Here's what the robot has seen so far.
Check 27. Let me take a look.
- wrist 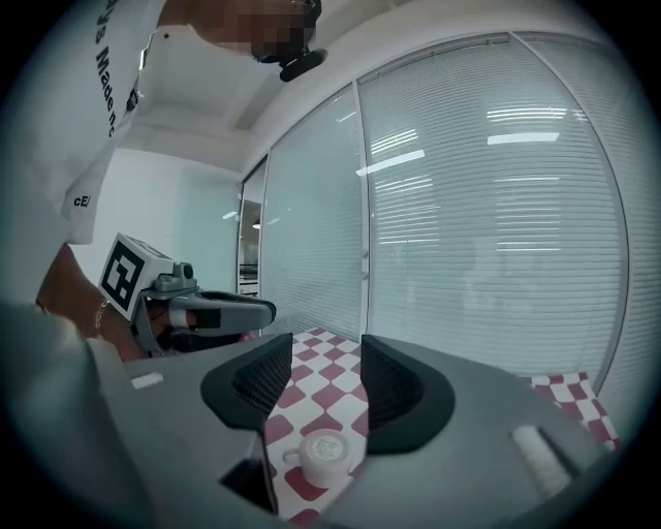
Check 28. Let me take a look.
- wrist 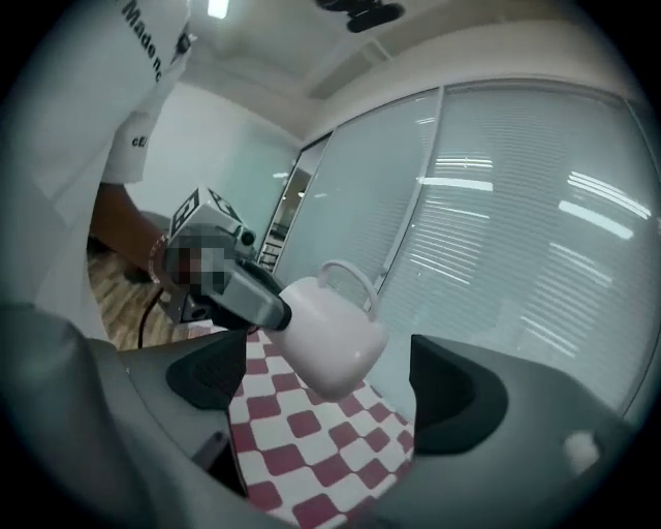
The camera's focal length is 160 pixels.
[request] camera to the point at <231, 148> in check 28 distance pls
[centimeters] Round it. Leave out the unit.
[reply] 159
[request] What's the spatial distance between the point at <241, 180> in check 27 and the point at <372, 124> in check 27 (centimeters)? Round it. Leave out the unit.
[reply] 214
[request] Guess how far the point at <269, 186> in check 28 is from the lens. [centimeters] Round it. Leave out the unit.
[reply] 206
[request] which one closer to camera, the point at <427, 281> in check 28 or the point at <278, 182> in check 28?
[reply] point at <427, 281> in check 28
